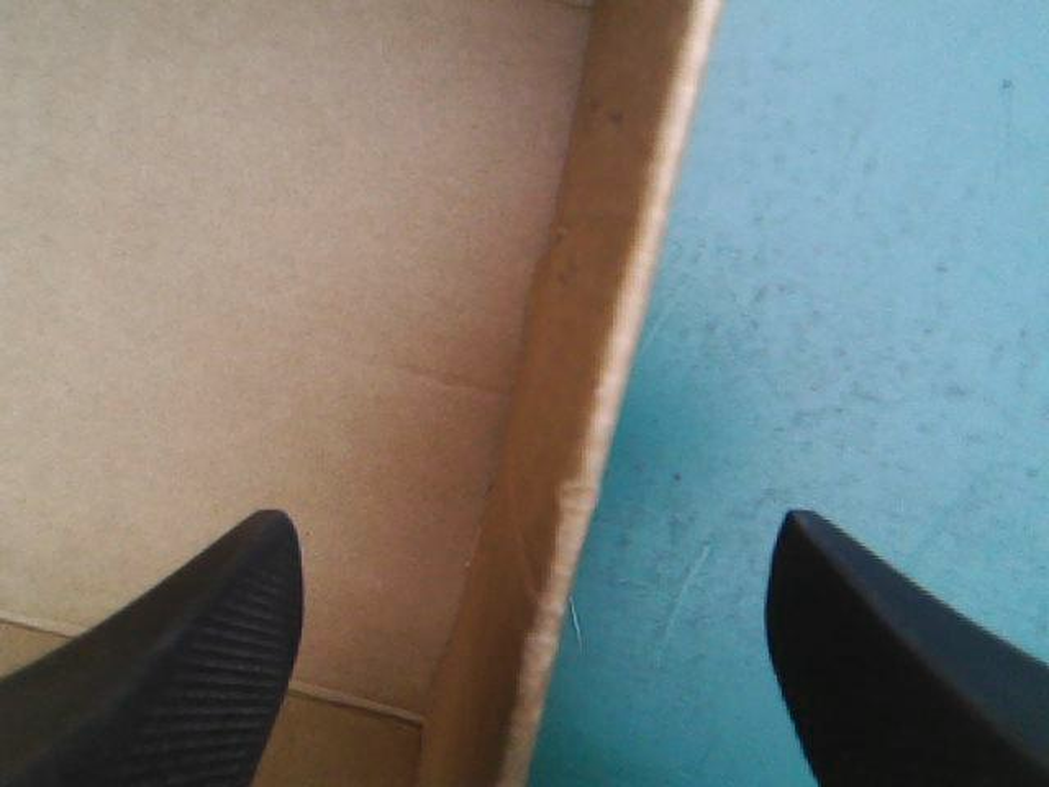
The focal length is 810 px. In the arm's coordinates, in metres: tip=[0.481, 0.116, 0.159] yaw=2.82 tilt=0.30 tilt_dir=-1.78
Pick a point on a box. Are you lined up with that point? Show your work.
Box: at (330, 253)
Where the gripper would land: (532, 568)
Error right in the image: about -0.051 m
Error up in the image: about 0.051 m
Image right, in the arm's axes = (cos(yaw), sin(yaw)) = (cos(2.82), sin(2.82)) = (-0.949, 0.316)
Image up, in the arm's axes = (-sin(yaw), cos(yaw)) = (-0.316, -0.949)
Move = error right * image right + error up * image up = -0.051 * (-0.949, 0.316) + 0.051 * (-0.316, -0.949) = (0.032, -0.065) m
Target = tip + move = (0.481, 0.116) + (0.032, -0.065) = (0.513, 0.051) m
Distance to move = sqrt(0.032^2 + (-0.065)^2) = 0.072 m
Lined up (within 0.02 m)? 0.072 >= 0.02, so no
